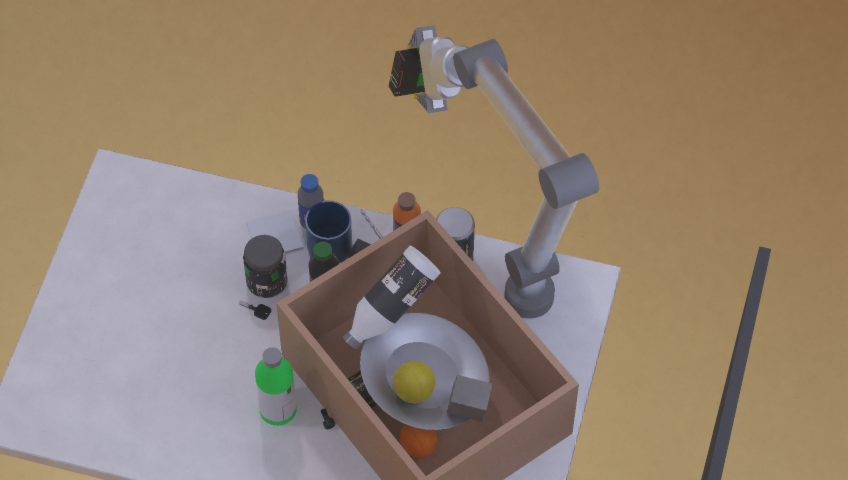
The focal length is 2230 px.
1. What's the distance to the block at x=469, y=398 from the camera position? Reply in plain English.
Relative to the camera, the block at x=469, y=398 sits at a depth of 11.5 ft.
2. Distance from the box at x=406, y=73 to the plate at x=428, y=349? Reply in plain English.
The distance separating the plate at x=428, y=349 and the box at x=406, y=73 is roughly 1.8 ft.
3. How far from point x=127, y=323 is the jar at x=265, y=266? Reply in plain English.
A string stretched from the jar at x=265, y=266 to point x=127, y=323 would measure 0.9 ft.
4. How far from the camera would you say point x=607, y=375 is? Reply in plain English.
Along the camera's viewing axis, point x=607, y=375 is 15.2 ft out.
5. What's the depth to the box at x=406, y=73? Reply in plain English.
From the viewpoint of this photo, the box at x=406, y=73 is 12.8 ft away.
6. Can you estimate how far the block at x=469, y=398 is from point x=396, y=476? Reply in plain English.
The real-world distance between point x=396, y=476 and the block at x=469, y=398 is approximately 0.5 ft.
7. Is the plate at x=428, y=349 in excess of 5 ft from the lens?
Yes
